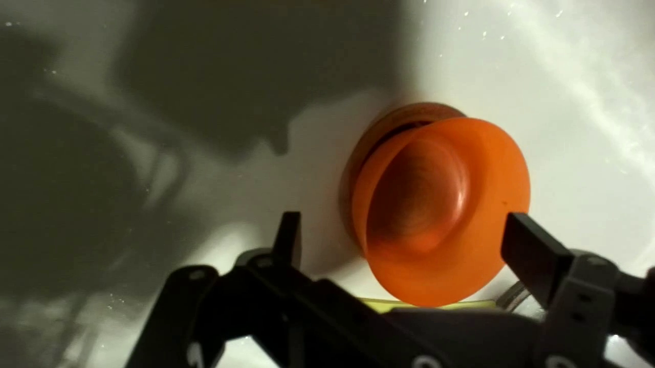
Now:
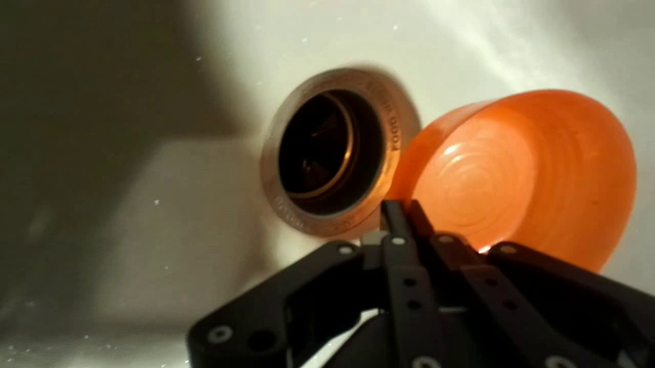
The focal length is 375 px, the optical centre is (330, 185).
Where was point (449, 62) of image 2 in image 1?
[549, 107]
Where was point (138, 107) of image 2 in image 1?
[243, 113]
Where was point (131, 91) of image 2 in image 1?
[240, 99]
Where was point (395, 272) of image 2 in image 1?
on the gripper
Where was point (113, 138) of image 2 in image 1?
[217, 137]
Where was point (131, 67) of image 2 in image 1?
[244, 78]
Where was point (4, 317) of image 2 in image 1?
[105, 271]
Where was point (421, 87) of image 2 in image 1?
[513, 128]
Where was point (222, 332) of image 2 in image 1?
on the gripper
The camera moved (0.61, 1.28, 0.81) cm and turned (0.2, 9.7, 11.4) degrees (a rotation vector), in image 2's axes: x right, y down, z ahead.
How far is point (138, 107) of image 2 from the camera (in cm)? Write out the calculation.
Same point in image 1: (243, 113)
Lens distortion: small
Corrected for the turn = (243, 113) rotated by (-0.2, -9.7, -11.4) degrees = (160, 136)
Disparity in y = 136 − 107 = 29 px
Pixels from centre = 136 − 185 = -49 px
Depth = (focal length × move down − pixels from centre × move ahead) / disparity = (375 × 1.28 − (-49) × 0.81) / 29 = (480 − (-39.69)) / 29 = 519.69 / 29 = 17.9 cm
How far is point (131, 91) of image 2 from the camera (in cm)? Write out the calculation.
Same point in image 1: (240, 99)
Lens distortion: small
Corrected for the turn = (240, 99) rotated by (-0.2, -9.7, -11.4) degrees = (153, 122)
Disparity in y = 122 − 91 = 31 px
Pixels from centre = 122 − 185 = -63 px
Depth = (focal length × move down − pixels from centre × move ahead) / disparity = (375 × 1.28 − (-63) × 0.81) / 31 = (480 − (-51.03)) / 31 = 531.03 / 31 = 17.1 cm
